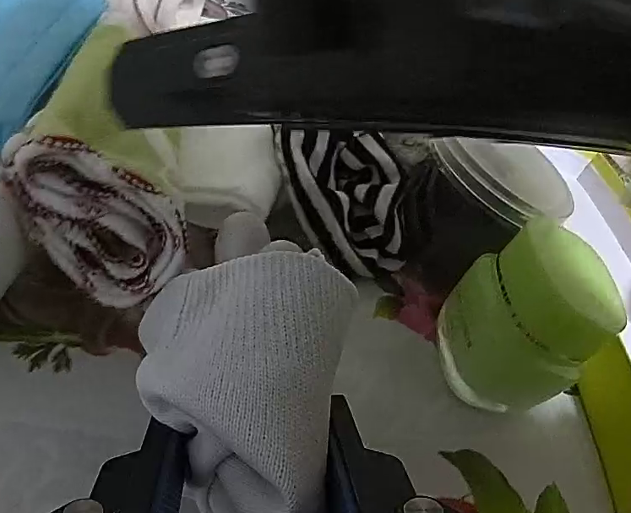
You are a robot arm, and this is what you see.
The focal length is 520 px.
What's the z-distance of the pale grey knit sock at (x=248, y=372) from the camera? A rough figure will do. Reply in plain English.
The distance between the lens and the pale grey knit sock at (x=248, y=372) is 4 inches.
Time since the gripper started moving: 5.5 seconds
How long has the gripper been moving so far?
5.5 seconds
Between the point at (x=330, y=294) and the pale grey knit sock at (x=248, y=372), what's the distance? A rough figure will do. Reply in plain English.
distance from the point at (x=330, y=294) to the pale grey knit sock at (x=248, y=372) is roughly 1 inch
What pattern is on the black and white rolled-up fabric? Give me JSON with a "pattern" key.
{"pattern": "stripes"}
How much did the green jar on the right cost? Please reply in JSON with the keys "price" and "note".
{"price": null, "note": "The photo doesn't show what it cost, so I can't tell."}
In this picture, how far from the camera is the point at (x=62, y=190)? A rough figure will do. Reply in plain English.
The distance from the camera to the point at (x=62, y=190) is 4 inches.
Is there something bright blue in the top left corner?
Yes, there is.
